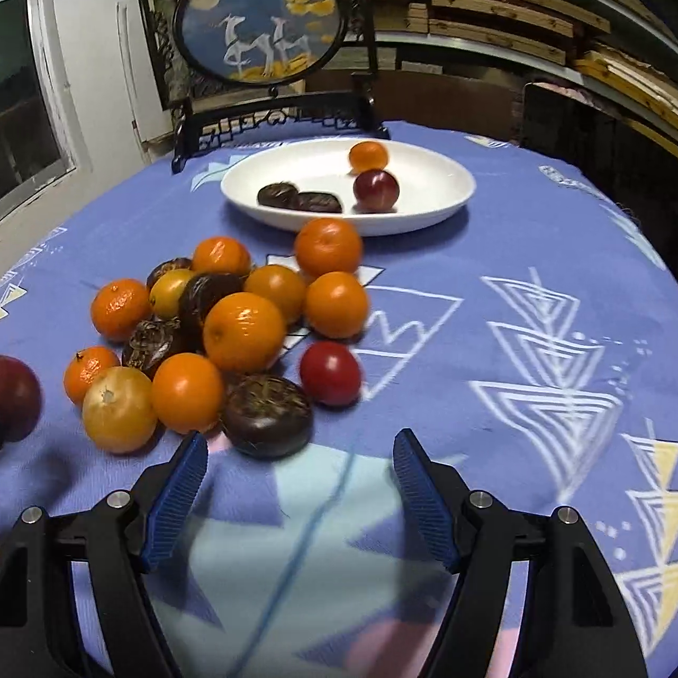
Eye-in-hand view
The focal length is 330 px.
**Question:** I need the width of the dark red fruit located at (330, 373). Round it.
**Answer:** 3 centimeters

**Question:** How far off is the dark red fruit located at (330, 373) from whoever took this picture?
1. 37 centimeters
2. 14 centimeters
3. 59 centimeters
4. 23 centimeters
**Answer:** 2.

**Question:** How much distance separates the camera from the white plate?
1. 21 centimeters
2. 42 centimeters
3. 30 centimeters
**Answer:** 3.

